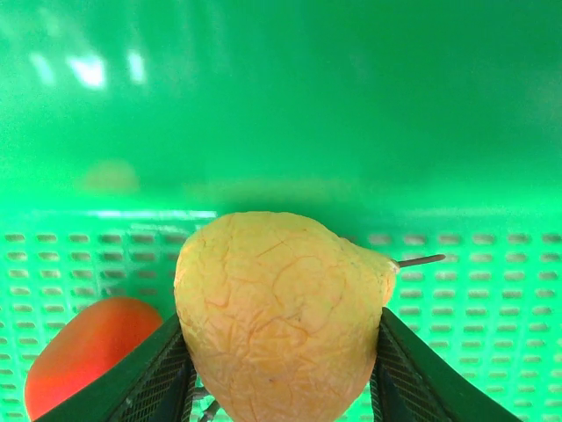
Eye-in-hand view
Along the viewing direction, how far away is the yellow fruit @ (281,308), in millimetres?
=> 71 mm
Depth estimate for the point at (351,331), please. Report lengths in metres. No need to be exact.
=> 0.08 m
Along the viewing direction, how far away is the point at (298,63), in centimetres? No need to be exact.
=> 10 cm
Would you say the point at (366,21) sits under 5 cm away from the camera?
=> no
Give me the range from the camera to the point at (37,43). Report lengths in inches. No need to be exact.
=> 4 in
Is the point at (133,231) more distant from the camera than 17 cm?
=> no
